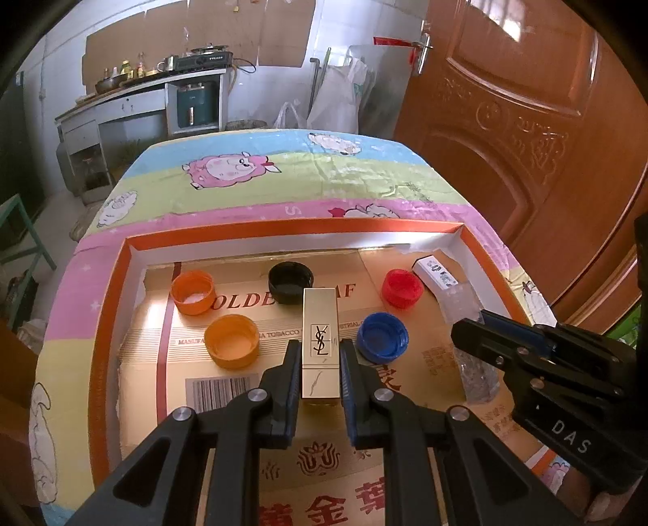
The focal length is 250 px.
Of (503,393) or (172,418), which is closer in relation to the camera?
(172,418)

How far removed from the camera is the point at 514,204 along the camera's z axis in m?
0.444

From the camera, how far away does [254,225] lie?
167mm

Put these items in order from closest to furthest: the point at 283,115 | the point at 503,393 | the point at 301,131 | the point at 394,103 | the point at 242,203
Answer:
the point at 503,393
the point at 242,203
the point at 301,131
the point at 283,115
the point at 394,103

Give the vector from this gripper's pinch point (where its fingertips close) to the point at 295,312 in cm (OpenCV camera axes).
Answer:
(-1.7, -1.6, 2.8)

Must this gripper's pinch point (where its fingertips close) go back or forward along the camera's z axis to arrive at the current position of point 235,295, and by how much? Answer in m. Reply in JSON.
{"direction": "forward", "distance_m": 0.029}

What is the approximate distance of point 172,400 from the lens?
0.337ft

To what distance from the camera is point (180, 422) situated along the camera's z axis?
0.059 meters

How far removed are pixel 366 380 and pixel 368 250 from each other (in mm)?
139

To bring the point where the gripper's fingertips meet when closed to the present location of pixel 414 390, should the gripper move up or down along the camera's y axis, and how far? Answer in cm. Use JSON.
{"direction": "down", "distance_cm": 3.0}

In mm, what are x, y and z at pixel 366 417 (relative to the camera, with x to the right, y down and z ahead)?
(15, 44, 72)

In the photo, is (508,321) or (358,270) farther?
(358,270)

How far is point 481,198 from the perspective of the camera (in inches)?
21.36

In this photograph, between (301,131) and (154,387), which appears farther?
(301,131)

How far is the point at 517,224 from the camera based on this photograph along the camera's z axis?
17.72 inches

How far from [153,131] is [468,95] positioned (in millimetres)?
1794

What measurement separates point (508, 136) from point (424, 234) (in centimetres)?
51.5

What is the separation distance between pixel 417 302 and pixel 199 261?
0.553 ft

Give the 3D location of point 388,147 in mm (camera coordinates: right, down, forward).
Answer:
(134, -275, 437)

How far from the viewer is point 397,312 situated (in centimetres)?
17.1

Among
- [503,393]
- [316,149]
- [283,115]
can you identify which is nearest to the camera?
[503,393]

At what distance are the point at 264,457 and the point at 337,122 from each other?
1.368 metres

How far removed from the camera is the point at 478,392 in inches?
4.77

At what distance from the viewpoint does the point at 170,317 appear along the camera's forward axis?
13.8cm

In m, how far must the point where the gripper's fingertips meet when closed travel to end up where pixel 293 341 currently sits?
0.021

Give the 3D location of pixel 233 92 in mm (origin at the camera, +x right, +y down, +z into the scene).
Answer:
(-607, -1315, 1265)

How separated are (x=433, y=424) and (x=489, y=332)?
0.237ft
